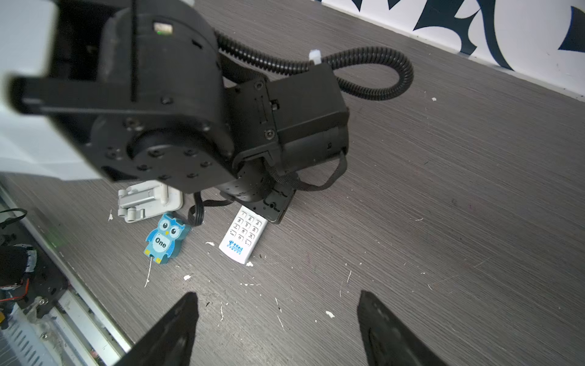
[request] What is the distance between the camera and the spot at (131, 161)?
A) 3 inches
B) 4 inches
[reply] B
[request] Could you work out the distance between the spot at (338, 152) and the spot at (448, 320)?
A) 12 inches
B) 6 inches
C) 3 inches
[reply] A
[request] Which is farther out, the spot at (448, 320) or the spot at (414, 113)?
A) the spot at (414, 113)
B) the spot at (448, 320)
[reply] A
